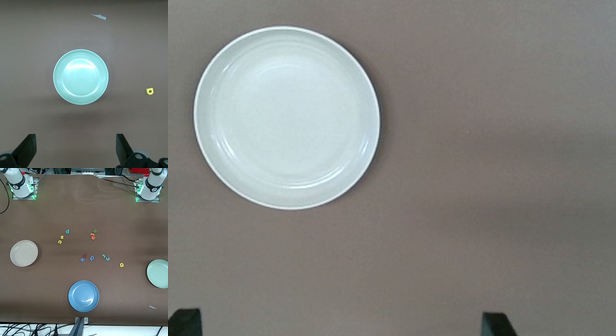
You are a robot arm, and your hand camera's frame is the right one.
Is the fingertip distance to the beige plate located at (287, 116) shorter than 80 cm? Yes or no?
Yes.

